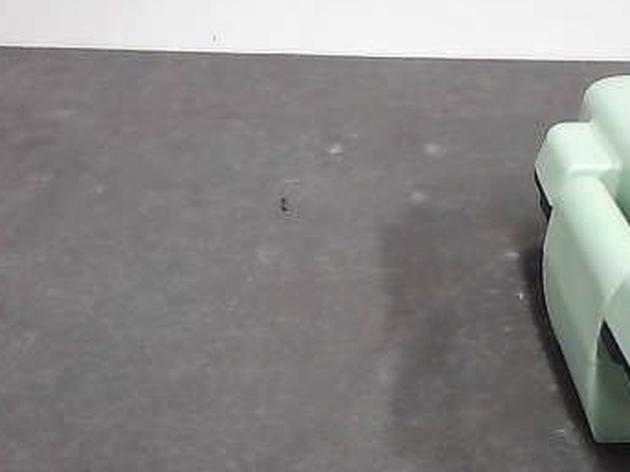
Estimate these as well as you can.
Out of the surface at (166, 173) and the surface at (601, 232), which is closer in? surface at (601, 232)
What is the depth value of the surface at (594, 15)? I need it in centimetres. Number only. 69.1
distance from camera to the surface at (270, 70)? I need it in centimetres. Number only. 67.4
